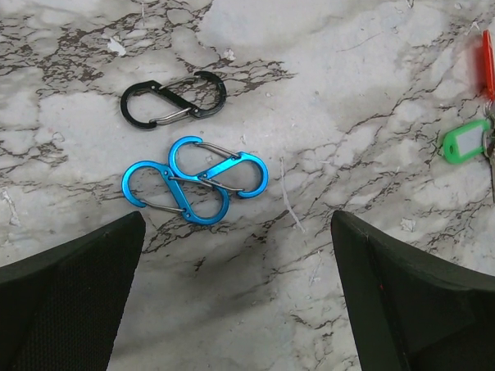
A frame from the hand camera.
1. The black clip at x=188, y=109 is the destination. Which way should the red clip at x=488, y=43 be pushed: left or right?
Left
2. Would the gripper's fingertips stop short of the green tag at x=461, y=142 on a forward move of 20 cm?
No
3. Would moving right or moving left take the gripper away from the green tag at x=461, y=142?
Left
4. For the red clip at x=488, y=43 to reach the green tag at x=461, y=142, which vertical direction in the image does it need to move?
Down
